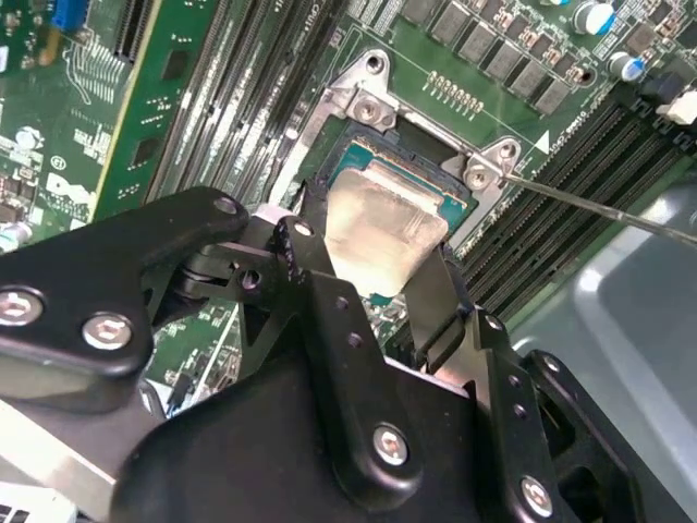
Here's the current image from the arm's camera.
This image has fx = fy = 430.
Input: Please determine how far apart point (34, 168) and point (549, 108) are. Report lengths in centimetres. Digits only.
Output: 18.5
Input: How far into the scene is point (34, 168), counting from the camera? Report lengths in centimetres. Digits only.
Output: 15.9
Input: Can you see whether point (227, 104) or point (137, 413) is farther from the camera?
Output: point (227, 104)
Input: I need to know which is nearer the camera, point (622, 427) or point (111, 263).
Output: point (111, 263)
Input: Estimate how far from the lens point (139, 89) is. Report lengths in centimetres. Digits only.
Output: 11.4
